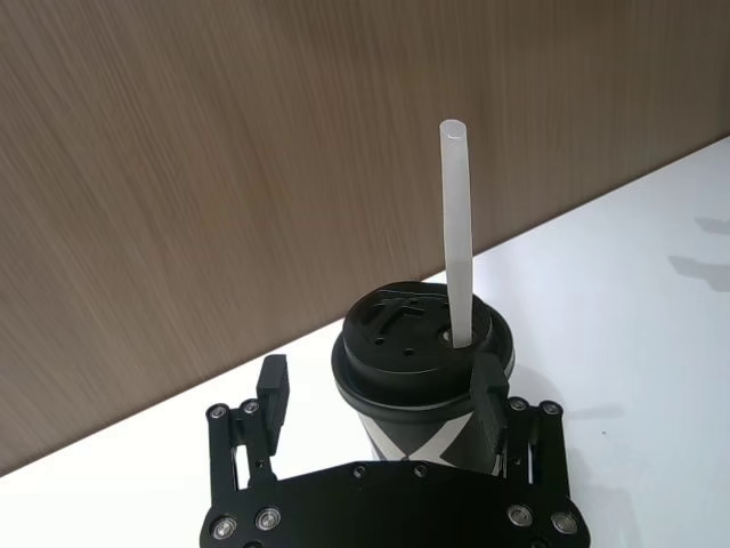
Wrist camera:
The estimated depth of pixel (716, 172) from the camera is 0.535 metres.
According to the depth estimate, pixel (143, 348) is 0.354 metres from the camera.
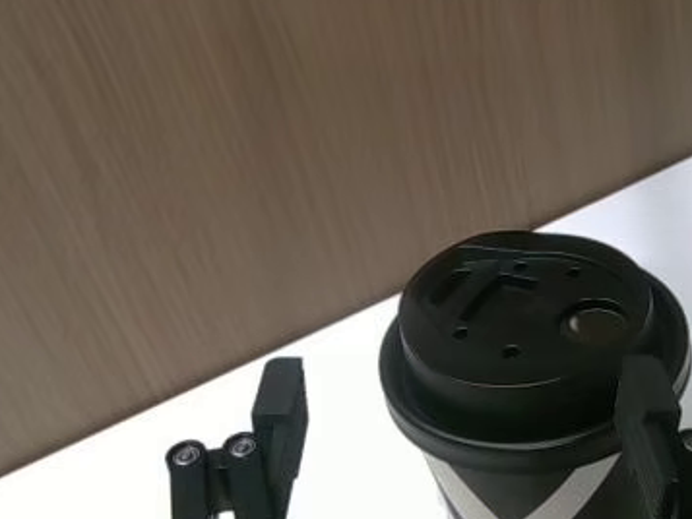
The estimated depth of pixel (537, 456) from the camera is 0.184 metres.
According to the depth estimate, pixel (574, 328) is 0.199 metres from the camera.
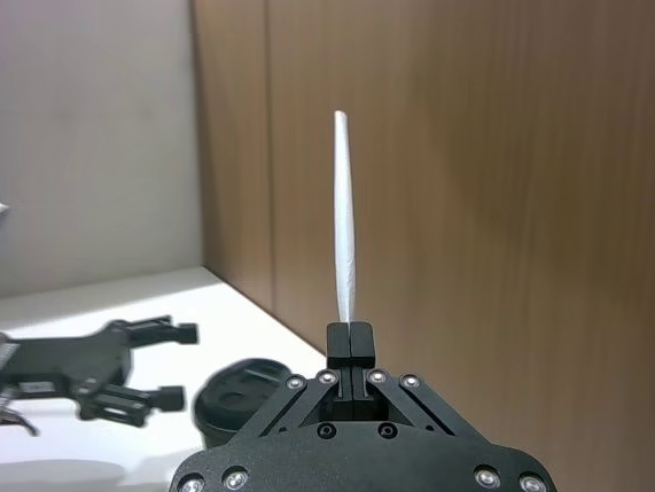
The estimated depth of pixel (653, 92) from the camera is 0.251 metres.
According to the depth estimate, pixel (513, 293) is 0.348 metres from the camera.
